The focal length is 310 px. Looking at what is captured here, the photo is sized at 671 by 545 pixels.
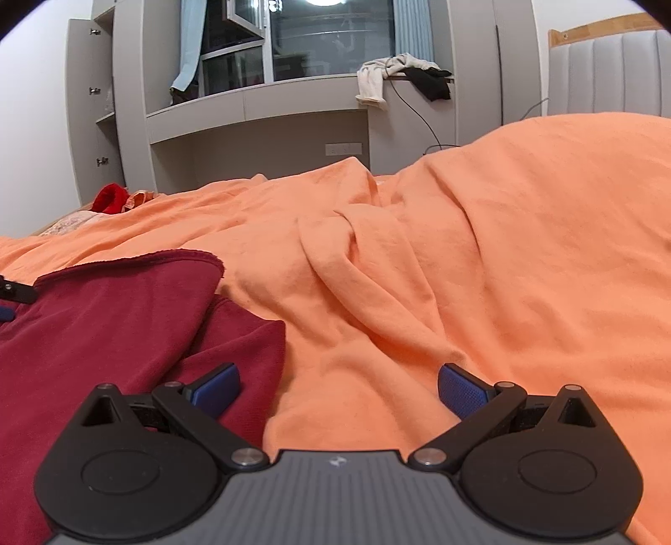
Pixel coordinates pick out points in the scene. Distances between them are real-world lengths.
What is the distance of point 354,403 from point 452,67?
1825mm

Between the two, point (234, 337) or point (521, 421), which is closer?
point (521, 421)

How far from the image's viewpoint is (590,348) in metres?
0.134

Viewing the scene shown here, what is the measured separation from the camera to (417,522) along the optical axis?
0.044m

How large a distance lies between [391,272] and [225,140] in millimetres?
2346

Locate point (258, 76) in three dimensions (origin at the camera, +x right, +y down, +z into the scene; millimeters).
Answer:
(-646, -1732, 1994)

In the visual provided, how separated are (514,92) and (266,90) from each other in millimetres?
1394

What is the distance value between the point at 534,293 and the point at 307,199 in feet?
1.141

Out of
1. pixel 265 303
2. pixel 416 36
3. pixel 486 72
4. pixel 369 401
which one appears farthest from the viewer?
pixel 416 36

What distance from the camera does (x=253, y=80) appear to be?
2013mm

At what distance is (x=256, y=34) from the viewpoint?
1641mm

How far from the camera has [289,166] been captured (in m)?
2.152

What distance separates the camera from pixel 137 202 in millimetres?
1208

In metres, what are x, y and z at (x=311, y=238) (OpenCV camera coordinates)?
(-0.023, -0.046, 0.255)

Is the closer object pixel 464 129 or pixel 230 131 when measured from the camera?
pixel 464 129

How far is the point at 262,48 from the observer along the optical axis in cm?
184.0

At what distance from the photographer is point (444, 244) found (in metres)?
0.231

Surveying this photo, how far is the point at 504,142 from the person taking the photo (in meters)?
0.315

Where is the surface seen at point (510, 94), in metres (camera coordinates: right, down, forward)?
(0.956, -1.116, 1.293)

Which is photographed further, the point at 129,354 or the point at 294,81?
the point at 294,81

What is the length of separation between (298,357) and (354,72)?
2.574 metres

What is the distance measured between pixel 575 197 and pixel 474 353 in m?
0.184

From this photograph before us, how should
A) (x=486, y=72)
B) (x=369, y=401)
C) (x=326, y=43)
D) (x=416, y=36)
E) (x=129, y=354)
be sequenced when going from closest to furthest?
1. (x=369, y=401)
2. (x=129, y=354)
3. (x=486, y=72)
4. (x=416, y=36)
5. (x=326, y=43)
